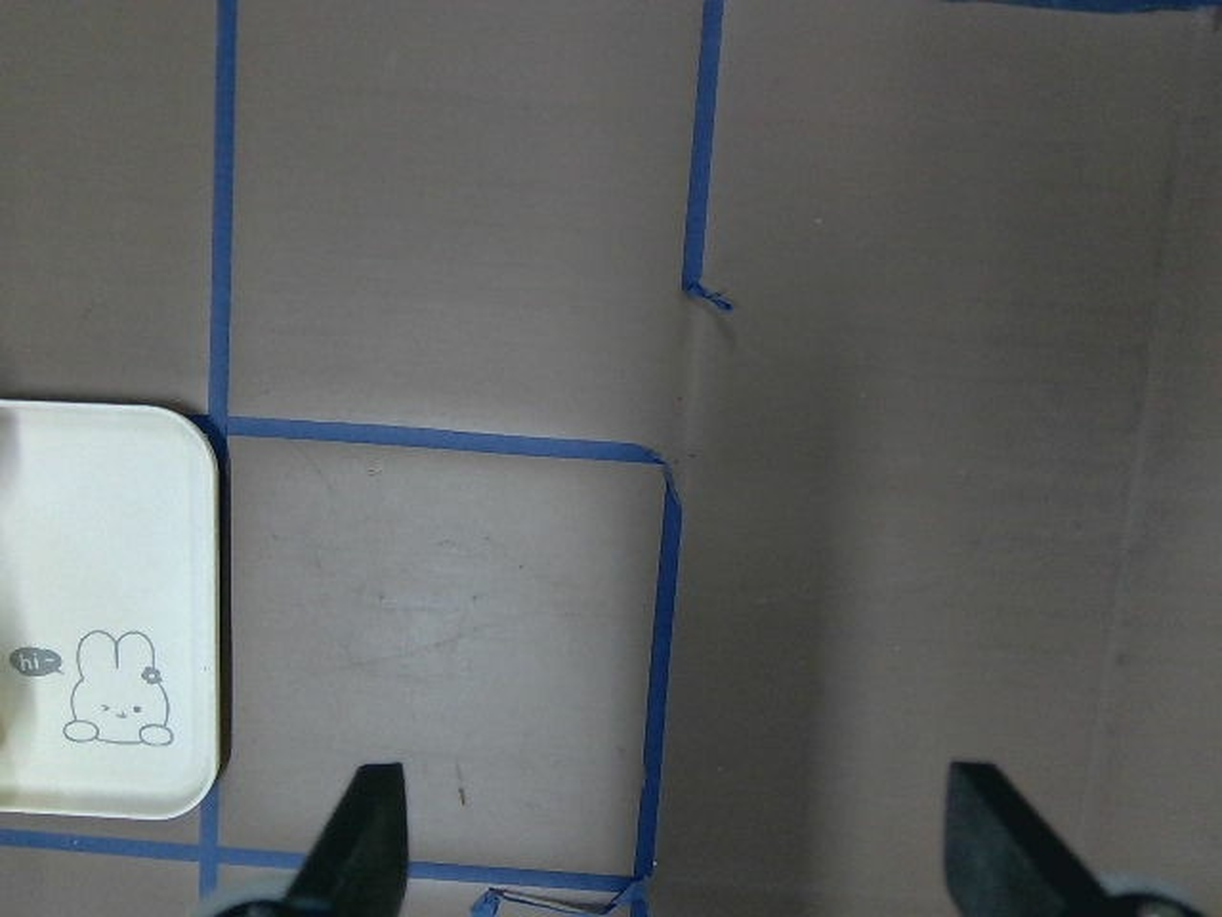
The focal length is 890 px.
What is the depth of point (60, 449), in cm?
46.4
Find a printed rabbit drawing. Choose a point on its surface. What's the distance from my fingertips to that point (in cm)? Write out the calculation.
Where the fingertips would meet: pixel (684, 779), depth ≈ 16.0 cm
Printed rabbit drawing: pixel (121, 705), depth ≈ 48.0 cm
Forward = object depth − fingertip depth = 48.0 − 16.0 = 32.0 cm
Right of the fingertips ≈ -28.1 cm
Down from the fingertips ≈ 7.5 cm
Distance = √(forward² + right² + down²) = √(32.0² + (-28.1)² + 7.5²) = 43.2 cm
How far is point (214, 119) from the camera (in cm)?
44.6
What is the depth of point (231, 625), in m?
0.477
